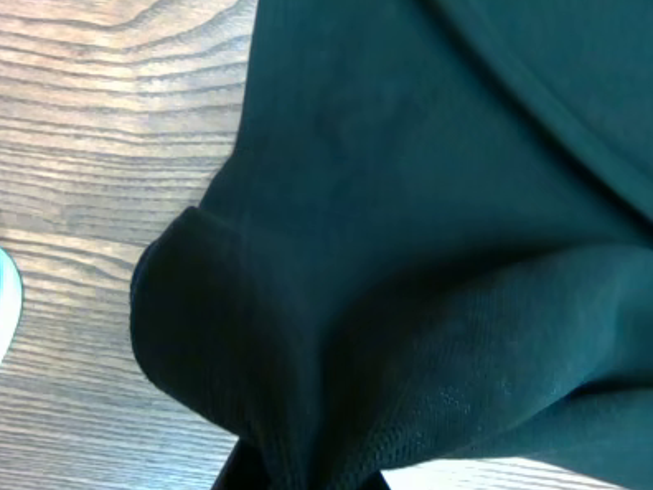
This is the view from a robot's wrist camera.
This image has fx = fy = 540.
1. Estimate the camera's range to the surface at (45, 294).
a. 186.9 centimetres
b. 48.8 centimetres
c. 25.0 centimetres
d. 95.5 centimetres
c
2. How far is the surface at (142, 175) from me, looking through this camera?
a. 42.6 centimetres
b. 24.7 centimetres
b
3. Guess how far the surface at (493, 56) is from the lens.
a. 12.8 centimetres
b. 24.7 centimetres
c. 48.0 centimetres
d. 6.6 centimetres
b
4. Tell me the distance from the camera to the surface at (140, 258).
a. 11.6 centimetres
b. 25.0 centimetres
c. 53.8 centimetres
b
